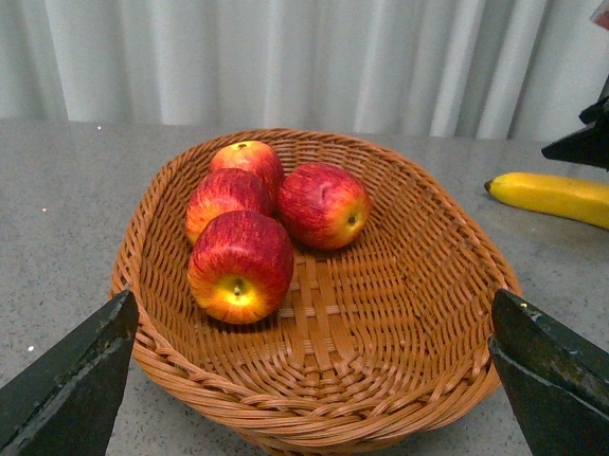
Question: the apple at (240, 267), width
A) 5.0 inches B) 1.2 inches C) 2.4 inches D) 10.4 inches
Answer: C

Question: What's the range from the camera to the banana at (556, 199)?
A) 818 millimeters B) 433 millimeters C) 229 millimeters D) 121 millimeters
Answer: B

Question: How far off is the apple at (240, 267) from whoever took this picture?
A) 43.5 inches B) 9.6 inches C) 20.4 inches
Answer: B

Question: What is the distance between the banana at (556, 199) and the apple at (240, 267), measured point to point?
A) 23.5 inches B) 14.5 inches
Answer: B

